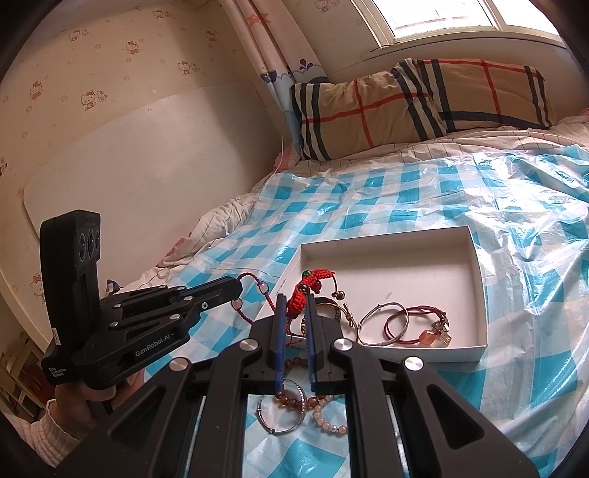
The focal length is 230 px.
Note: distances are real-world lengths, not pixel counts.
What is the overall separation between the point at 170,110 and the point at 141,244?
607 mm

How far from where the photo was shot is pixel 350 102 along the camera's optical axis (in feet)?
2.52

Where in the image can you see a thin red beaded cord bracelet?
(258,294)

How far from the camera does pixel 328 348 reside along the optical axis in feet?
0.26

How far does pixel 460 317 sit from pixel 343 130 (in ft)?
2.75

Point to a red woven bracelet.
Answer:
(311, 285)

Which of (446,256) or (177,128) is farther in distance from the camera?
(177,128)

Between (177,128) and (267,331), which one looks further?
(177,128)

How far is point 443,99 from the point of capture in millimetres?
582

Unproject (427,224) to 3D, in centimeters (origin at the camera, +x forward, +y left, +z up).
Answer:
(36.0, -23.9, 3.9)

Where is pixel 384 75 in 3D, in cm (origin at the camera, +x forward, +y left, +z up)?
(67.1, -36.1, 69.3)

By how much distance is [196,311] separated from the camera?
14.6 centimetres

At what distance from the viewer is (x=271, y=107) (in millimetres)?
1171

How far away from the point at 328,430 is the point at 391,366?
0.17 metres

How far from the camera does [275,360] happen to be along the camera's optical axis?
0.07m

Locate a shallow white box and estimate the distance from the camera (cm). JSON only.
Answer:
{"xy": [476, 273], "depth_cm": 21.1}

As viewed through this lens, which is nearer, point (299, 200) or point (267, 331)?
point (267, 331)

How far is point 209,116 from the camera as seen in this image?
0.92 m

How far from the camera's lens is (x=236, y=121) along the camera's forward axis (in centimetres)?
104.4

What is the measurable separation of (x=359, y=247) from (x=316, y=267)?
8.4 centimetres

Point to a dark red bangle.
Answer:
(412,327)

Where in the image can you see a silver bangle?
(383, 324)
